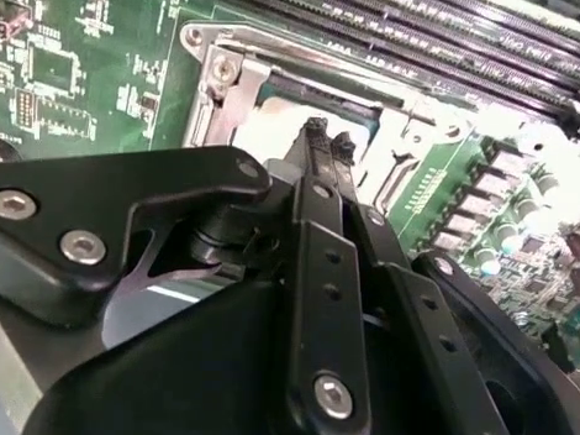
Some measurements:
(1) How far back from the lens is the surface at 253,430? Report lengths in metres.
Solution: 0.063
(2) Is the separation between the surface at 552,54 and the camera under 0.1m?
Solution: No.
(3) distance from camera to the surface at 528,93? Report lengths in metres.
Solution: 0.160
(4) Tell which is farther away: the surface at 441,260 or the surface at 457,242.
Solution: surface at 457,242
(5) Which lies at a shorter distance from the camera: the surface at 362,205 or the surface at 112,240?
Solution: surface at 112,240
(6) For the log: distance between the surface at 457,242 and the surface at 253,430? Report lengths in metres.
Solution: 0.155
